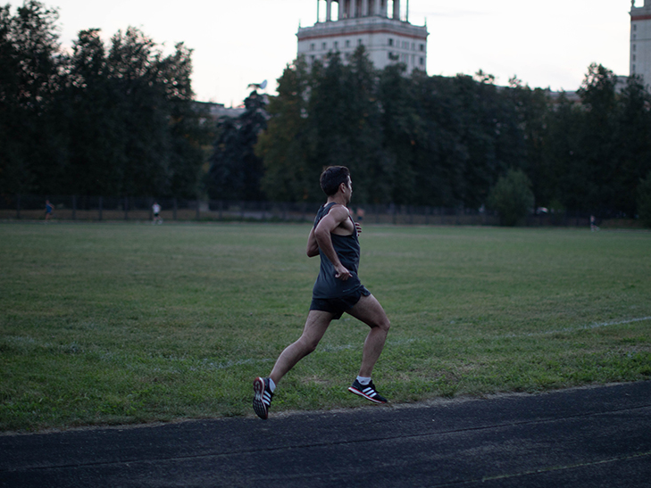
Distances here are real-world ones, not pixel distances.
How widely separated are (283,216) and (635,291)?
62.9 metres

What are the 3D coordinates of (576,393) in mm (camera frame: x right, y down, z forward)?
(2371, 1417, 6834)

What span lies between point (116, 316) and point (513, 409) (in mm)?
6694

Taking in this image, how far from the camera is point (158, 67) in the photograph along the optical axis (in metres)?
72.7

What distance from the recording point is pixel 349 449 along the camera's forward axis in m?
5.18

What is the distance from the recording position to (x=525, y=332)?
10136mm

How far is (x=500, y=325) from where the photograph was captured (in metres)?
10.7

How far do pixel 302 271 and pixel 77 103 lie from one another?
5541 centimetres

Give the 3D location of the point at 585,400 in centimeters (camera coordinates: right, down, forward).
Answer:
(237, 142, 658)

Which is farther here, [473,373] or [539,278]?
[539,278]

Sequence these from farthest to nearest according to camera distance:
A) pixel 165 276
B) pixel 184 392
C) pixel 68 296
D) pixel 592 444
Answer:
1. pixel 165 276
2. pixel 68 296
3. pixel 184 392
4. pixel 592 444

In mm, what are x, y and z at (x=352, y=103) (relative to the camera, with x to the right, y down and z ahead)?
(2916, -15146, 79861)

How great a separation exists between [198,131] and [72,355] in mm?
69953

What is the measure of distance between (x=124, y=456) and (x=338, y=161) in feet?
241

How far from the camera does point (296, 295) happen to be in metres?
14.0

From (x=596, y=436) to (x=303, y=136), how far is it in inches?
2979

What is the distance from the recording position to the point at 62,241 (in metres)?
30.1

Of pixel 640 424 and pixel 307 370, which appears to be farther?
pixel 307 370

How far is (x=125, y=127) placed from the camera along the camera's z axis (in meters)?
69.5

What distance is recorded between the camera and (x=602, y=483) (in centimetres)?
449

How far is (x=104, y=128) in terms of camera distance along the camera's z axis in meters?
67.6

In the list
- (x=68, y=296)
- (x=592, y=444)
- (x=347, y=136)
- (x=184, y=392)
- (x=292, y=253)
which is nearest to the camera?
(x=592, y=444)

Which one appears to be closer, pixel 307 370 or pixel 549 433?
pixel 549 433
